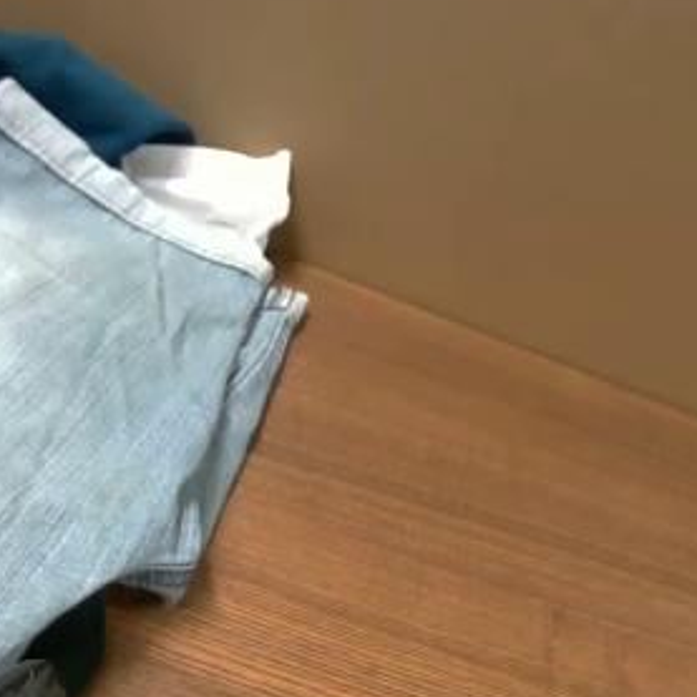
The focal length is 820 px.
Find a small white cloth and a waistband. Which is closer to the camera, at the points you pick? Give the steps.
Small white cloth: pixel (220, 184), depth ≈ 54.7 cm
Waistband: pixel (6, 106), depth ≈ 46.5 cm
Depths: 46.5 < 54.7
Answer: waistband
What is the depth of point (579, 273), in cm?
59.3
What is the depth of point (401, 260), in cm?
60.1
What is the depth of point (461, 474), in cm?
45.3
